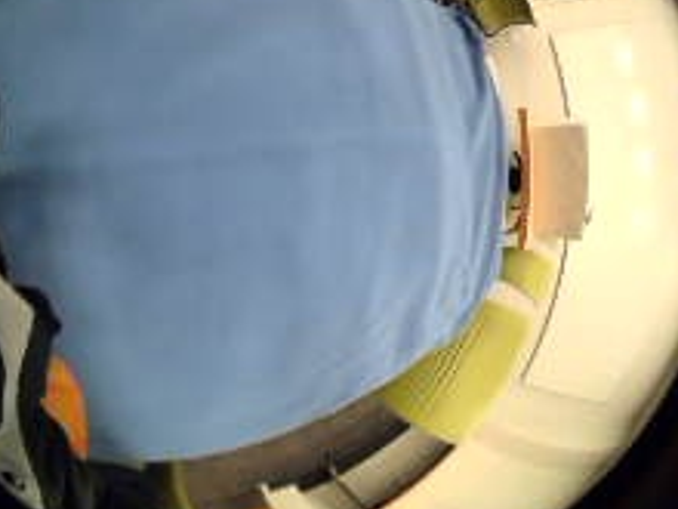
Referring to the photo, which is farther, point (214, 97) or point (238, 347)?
point (238, 347)

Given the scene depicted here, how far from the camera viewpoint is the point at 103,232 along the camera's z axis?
80 millimetres

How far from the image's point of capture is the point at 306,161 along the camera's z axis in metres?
0.14

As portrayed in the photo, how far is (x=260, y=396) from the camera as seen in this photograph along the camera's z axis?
16.7cm

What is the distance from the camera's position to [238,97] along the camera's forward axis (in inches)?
4.12

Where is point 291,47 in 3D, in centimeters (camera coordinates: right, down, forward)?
(-2.6, -13.5, 11.3)

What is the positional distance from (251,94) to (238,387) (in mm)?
201

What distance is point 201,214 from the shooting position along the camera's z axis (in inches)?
4.38

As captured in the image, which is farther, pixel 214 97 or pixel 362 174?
pixel 362 174

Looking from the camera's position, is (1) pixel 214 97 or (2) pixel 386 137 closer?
(1) pixel 214 97

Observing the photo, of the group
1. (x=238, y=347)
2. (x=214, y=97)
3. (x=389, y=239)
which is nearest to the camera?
(x=214, y=97)

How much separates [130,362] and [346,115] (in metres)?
0.22

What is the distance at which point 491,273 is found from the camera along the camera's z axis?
401 millimetres

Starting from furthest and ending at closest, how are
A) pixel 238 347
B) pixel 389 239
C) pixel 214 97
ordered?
pixel 389 239 > pixel 238 347 > pixel 214 97

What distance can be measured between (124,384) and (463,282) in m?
0.40

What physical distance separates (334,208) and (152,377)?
0.555 ft

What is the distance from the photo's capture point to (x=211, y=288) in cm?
12.4

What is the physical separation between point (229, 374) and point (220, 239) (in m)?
0.10

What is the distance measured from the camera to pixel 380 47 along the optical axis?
0.512 feet

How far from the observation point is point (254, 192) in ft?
0.42

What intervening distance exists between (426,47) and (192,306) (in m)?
0.34

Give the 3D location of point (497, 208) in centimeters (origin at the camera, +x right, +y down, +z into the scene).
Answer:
(28.8, -7.0, 37.7)

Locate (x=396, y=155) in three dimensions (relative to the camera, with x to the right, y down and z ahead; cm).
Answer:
(5.2, -8.3, 19.1)
